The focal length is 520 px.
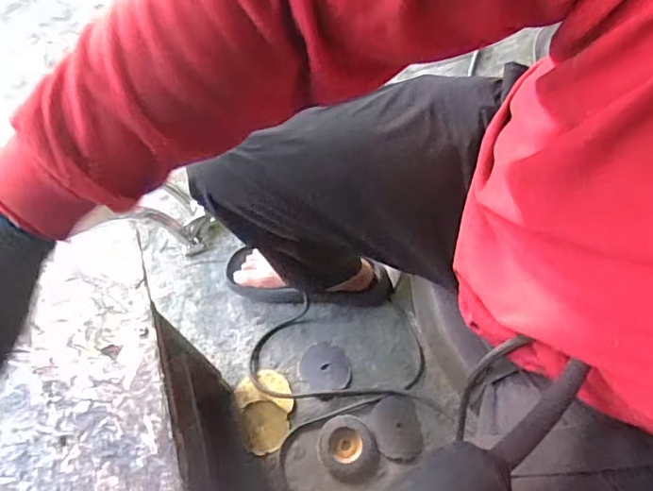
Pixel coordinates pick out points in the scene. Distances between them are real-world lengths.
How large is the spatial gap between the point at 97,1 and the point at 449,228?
4.024 feet

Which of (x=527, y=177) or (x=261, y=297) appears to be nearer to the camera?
(x=527, y=177)

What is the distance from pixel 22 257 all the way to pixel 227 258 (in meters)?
0.728

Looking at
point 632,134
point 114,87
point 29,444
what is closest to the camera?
point 632,134

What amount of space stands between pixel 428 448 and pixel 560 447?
516 mm

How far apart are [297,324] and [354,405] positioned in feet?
0.579

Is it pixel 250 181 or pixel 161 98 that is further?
pixel 250 181

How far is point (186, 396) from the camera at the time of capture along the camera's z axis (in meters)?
0.629

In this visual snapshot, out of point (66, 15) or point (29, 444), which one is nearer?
point (29, 444)

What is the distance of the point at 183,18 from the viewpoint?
0.271 meters

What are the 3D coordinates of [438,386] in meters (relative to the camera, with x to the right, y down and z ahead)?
(0.192, 0.242, 0.901)

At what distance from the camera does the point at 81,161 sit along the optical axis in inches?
11.44

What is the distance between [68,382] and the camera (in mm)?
498

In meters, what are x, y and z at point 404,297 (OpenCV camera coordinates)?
(0.143, 0.096, 0.962)

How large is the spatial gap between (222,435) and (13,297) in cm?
63.1

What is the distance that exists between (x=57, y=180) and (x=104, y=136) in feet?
0.117

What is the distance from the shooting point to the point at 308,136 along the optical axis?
1.617 feet

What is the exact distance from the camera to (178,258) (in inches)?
40.11

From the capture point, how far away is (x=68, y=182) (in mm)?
293

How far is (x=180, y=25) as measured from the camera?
0.891ft

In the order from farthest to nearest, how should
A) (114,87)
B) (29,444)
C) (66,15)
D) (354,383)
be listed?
(66,15) > (354,383) > (29,444) > (114,87)

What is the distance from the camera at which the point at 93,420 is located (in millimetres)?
483

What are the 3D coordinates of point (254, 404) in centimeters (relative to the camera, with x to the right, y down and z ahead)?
(-12.3, 27.2, 89.7)
